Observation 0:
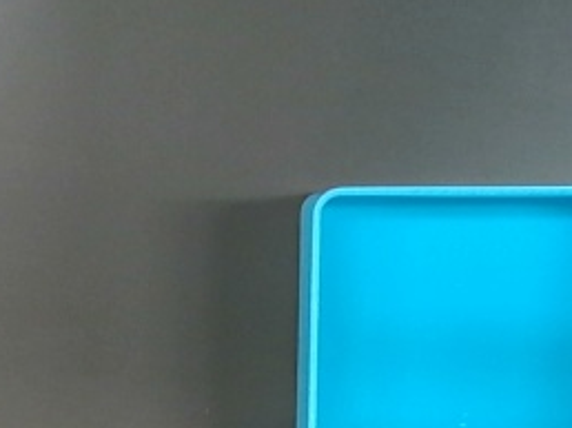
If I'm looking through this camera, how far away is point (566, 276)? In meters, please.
0.596

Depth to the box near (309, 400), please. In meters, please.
0.498

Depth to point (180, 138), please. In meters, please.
0.547

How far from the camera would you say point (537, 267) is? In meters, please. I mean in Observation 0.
0.593

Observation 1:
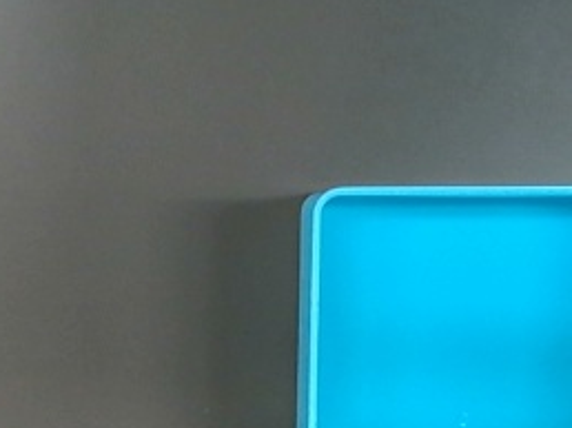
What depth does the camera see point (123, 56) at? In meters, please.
0.538

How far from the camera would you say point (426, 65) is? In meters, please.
0.565

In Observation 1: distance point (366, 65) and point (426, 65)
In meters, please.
0.038

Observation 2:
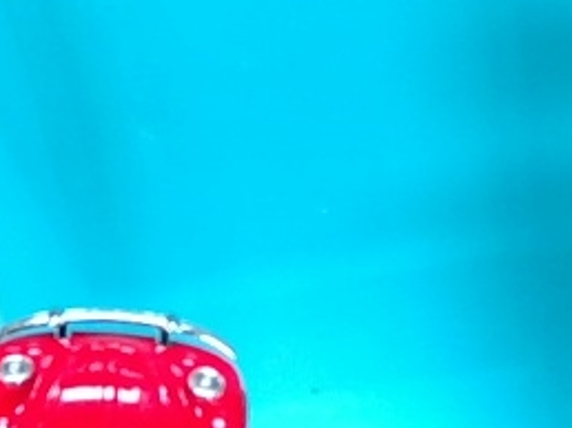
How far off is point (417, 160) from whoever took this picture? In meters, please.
0.363

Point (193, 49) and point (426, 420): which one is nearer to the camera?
point (193, 49)

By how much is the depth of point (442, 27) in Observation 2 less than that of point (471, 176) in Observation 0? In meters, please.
0.227

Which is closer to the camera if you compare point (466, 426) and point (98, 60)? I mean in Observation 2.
point (98, 60)

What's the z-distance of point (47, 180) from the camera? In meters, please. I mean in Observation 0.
0.537

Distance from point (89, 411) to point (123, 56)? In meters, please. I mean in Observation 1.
0.232

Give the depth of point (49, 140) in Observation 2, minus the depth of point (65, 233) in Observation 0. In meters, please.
-0.194

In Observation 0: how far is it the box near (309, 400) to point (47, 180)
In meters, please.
0.214

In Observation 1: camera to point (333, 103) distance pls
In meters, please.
0.558

